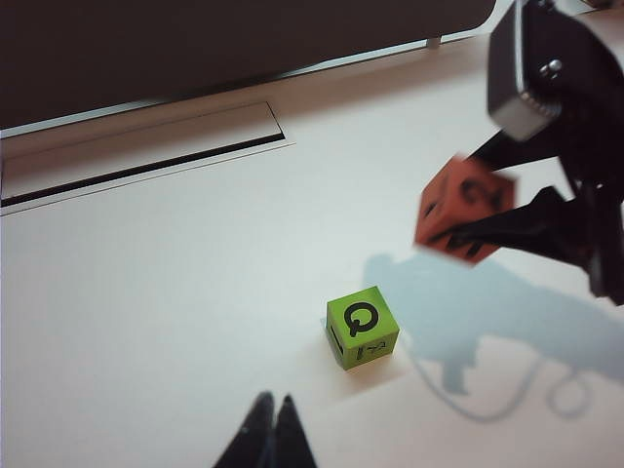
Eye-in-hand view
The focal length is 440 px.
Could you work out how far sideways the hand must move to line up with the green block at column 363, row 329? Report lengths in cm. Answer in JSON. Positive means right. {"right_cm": 4.6}
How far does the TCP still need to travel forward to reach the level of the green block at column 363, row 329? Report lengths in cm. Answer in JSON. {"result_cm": 24.6}
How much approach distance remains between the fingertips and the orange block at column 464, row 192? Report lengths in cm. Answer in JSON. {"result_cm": 21.2}
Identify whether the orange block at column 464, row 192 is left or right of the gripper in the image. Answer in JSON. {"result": "right"}
